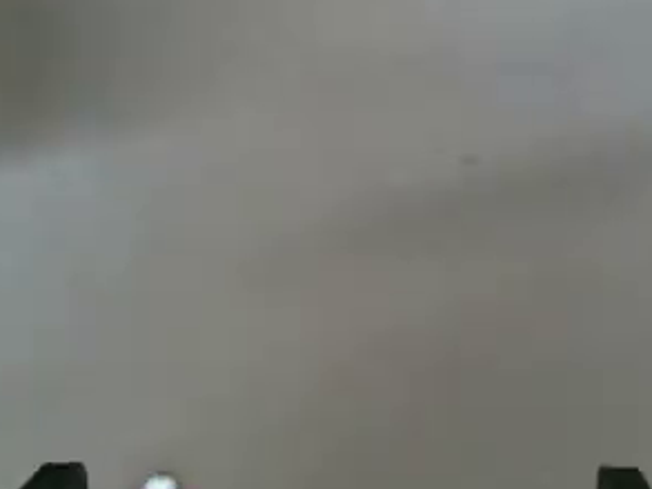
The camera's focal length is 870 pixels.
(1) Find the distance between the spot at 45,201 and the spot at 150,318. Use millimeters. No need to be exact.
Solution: about 80 mm
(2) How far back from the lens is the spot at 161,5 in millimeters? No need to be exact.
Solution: about 438 mm
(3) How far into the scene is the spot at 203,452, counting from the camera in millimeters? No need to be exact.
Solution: about 472 mm
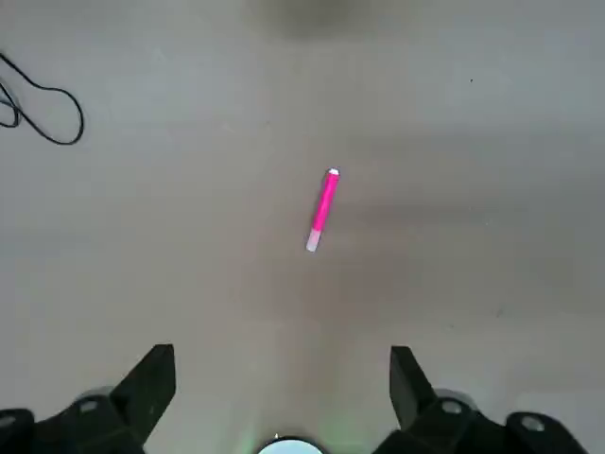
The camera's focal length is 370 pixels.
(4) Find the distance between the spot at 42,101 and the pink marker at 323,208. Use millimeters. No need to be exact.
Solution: about 426 mm
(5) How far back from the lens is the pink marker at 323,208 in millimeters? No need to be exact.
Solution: about 562 mm
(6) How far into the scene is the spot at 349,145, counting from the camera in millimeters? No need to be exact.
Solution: about 545 mm
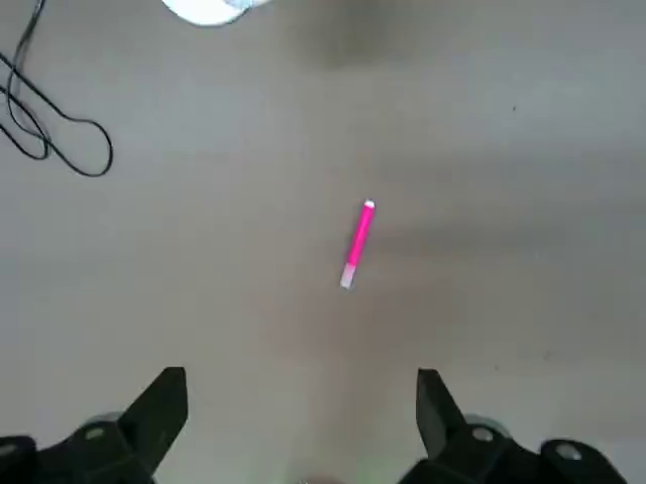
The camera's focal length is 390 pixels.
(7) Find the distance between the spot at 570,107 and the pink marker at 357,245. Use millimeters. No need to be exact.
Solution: about 351 mm
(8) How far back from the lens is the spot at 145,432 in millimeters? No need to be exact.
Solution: about 110 mm
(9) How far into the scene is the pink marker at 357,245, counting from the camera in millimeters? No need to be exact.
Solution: about 572 mm
